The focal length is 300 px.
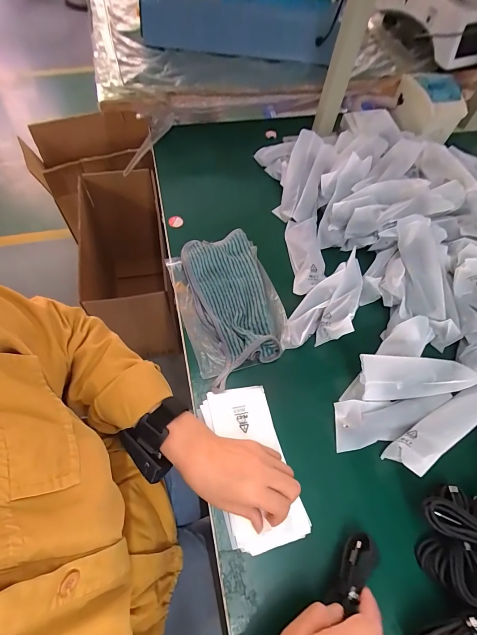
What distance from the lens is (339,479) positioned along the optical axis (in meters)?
0.373

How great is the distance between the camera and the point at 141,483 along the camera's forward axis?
0.334 metres

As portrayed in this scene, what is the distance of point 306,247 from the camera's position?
0.509 meters

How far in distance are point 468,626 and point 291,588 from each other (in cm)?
16.1

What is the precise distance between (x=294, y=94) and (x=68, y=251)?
157.1 cm

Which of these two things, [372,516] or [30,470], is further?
[372,516]

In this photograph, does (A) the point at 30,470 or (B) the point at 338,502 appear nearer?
(A) the point at 30,470

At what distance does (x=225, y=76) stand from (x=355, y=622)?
80.4 centimetres

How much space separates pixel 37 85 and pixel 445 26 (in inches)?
90.41

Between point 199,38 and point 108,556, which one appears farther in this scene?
point 199,38

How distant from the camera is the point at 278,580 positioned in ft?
0.952

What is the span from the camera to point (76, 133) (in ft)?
4.157

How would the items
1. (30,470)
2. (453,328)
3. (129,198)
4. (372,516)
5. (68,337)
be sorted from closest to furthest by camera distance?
(30,470) < (68,337) < (372,516) < (453,328) < (129,198)

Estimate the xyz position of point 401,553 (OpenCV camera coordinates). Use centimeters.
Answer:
(18.0, 27.1, 31.3)

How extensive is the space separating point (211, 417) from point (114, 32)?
835 mm

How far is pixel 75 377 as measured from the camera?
300mm

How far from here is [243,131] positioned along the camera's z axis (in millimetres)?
687

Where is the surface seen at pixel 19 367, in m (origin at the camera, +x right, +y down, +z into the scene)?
(-0.159, 0.040, 0.205)

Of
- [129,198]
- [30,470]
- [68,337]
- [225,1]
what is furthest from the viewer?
[129,198]

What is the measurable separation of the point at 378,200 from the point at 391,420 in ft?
1.081

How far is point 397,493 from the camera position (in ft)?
1.159

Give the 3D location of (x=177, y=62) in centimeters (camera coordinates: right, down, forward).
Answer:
(-12.5, -46.8, 66.7)

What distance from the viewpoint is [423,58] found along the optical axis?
0.722 meters
